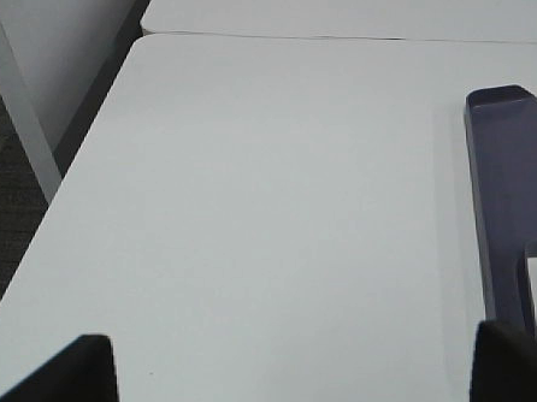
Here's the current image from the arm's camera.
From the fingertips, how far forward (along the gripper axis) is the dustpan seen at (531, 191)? 37.5 cm
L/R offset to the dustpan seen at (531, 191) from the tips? 21.2 cm right
